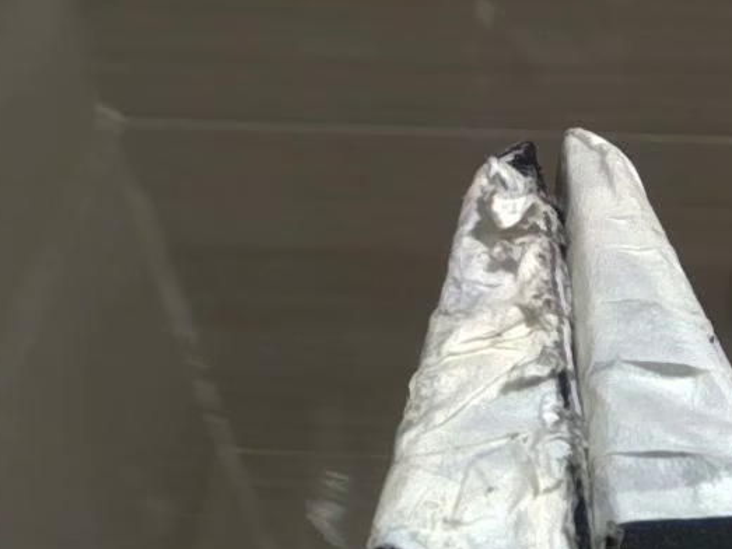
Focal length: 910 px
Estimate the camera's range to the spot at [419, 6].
36.0 cm
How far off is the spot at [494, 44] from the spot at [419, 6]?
3.5 cm
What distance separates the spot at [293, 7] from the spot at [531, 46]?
9.9 cm
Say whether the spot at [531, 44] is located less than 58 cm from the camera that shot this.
yes
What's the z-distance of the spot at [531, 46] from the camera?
36.8 cm
